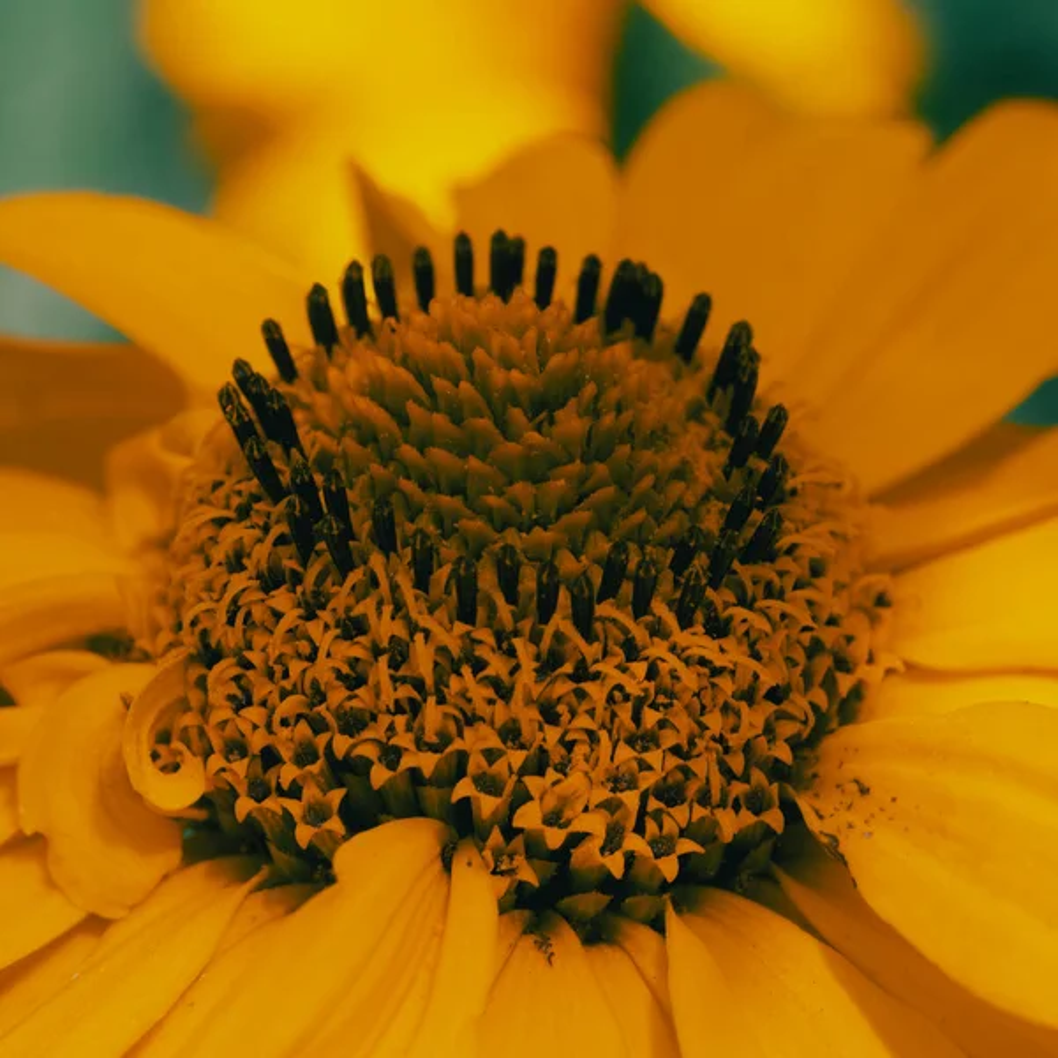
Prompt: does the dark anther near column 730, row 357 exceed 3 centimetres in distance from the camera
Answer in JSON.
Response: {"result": true}

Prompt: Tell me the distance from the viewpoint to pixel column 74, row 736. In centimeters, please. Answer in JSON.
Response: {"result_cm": 5.4}

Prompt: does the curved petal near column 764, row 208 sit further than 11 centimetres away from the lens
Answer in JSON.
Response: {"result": false}

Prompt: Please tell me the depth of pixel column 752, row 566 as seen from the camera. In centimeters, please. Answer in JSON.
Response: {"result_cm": 5.6}

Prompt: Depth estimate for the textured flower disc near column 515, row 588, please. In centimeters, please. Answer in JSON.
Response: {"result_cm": 5.3}

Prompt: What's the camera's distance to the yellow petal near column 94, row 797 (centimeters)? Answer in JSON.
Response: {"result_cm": 5.4}

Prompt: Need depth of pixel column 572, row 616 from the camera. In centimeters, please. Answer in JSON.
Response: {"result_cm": 5.3}

